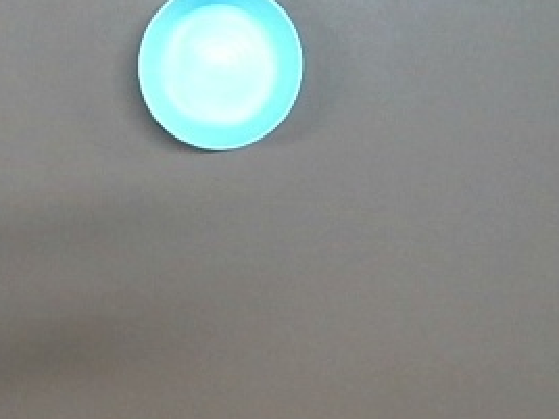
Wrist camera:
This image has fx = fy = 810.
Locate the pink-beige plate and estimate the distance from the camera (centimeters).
I don't see the pink-beige plate anywhere in the frame.
the depth at the spot at (514, 92), in centimeters?
66.2 cm
At which pixel can you see a blue bowl, and how far away, in centimeters?
(222, 67), 62.5 cm
